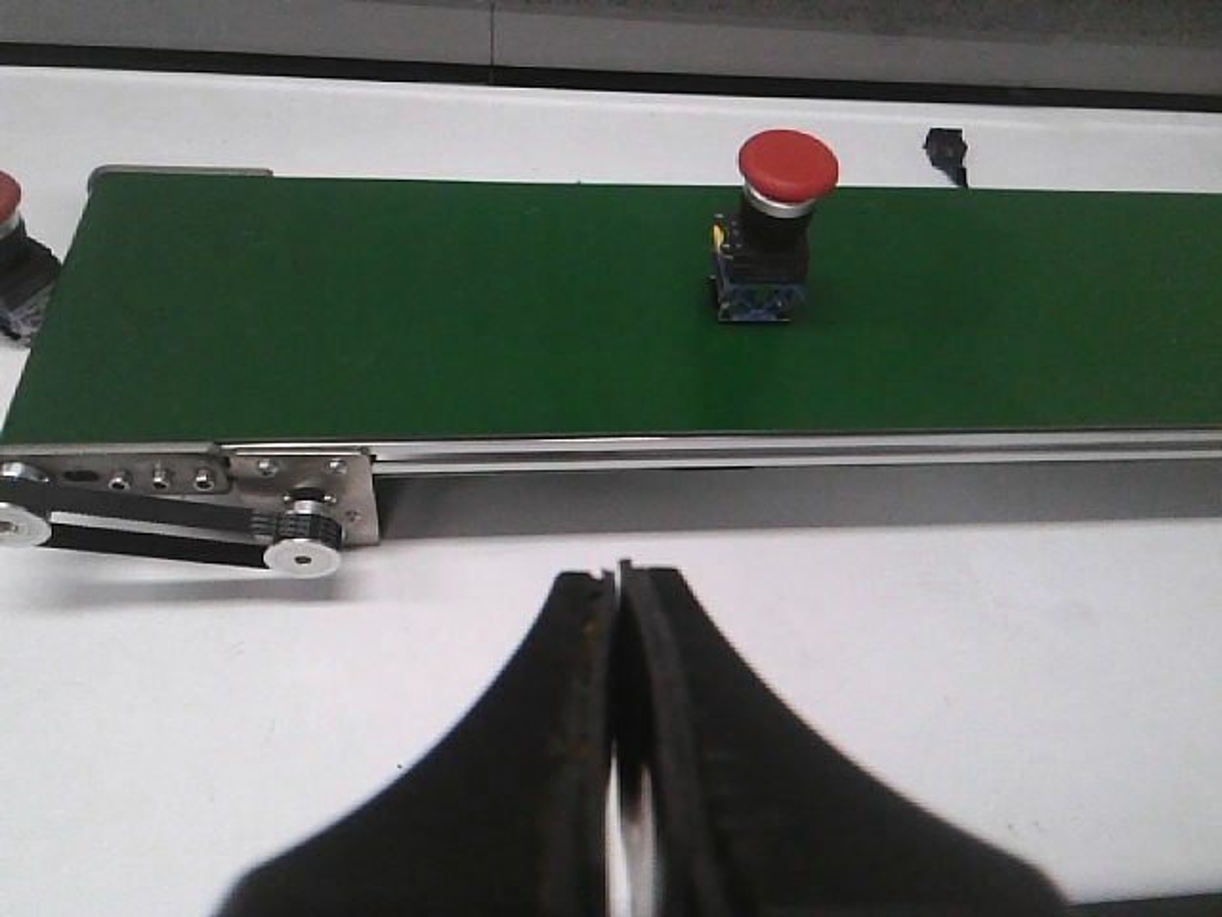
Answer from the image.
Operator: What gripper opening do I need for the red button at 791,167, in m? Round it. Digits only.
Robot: 0.04
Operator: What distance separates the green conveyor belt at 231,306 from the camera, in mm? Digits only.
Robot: 378
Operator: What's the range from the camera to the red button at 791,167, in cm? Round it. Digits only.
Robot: 35
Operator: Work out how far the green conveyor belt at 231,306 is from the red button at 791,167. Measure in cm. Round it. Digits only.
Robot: 23
